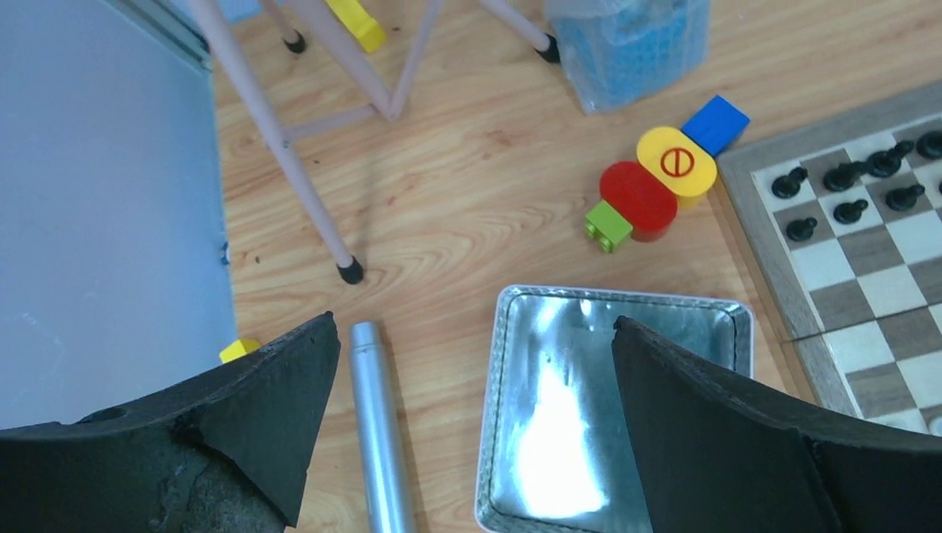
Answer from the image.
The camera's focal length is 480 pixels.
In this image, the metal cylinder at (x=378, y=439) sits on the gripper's left.
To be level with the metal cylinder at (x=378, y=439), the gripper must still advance 51 mm.
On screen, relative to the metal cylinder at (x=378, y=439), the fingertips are higher.
